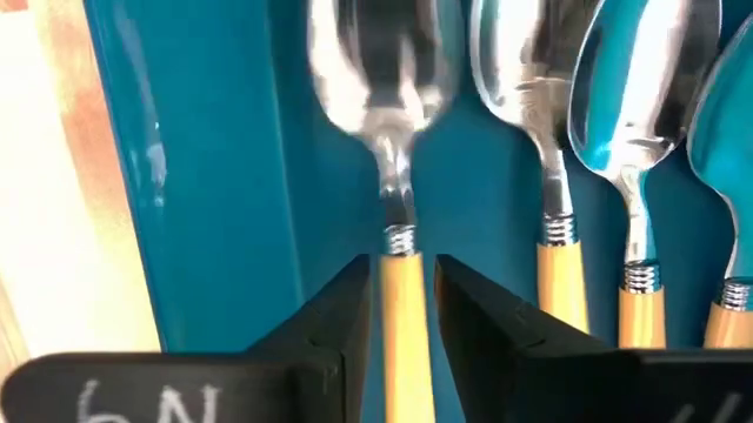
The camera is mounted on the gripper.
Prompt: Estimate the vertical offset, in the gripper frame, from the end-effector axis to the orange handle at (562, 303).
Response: down 1.2 cm

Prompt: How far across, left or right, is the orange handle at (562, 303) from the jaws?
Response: right 4.7 cm

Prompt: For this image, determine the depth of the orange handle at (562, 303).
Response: around 11.5 cm

